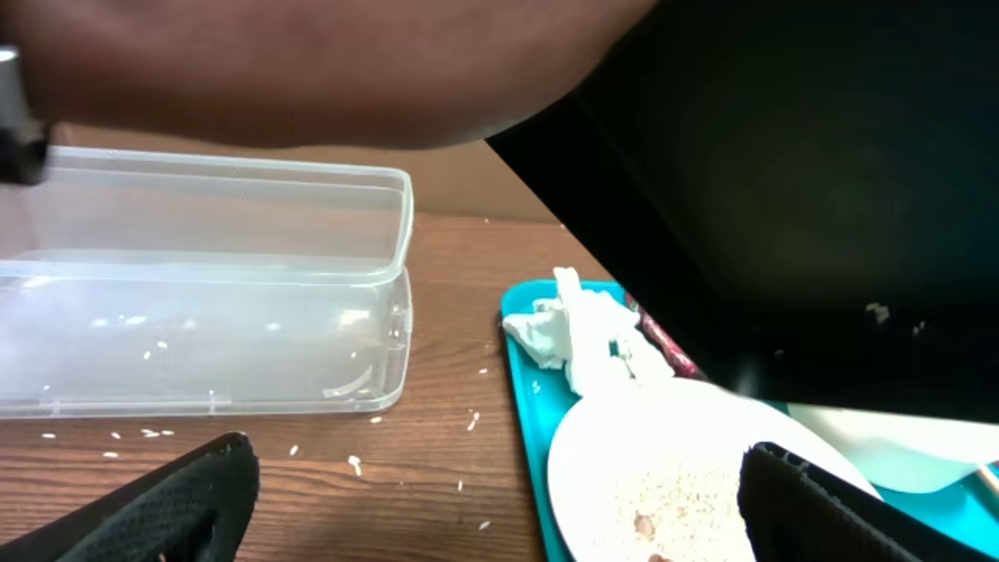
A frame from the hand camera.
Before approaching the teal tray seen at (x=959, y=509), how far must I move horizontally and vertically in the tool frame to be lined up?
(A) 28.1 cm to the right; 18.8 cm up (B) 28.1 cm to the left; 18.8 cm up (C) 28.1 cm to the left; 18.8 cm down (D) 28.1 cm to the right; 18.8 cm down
(D) 28.1 cm to the right; 18.8 cm down
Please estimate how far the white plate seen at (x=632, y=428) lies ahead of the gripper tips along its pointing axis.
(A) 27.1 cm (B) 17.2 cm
(B) 17.2 cm
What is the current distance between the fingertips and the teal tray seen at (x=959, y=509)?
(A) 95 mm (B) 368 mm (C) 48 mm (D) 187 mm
(B) 368 mm
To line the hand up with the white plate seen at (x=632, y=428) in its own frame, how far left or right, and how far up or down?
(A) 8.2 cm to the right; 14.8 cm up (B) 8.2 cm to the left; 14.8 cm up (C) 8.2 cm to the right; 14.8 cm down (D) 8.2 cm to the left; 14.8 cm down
(C) 8.2 cm to the right; 14.8 cm down
